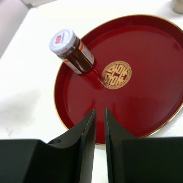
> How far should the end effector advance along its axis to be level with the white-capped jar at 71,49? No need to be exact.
~179 mm
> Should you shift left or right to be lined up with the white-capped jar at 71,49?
Left
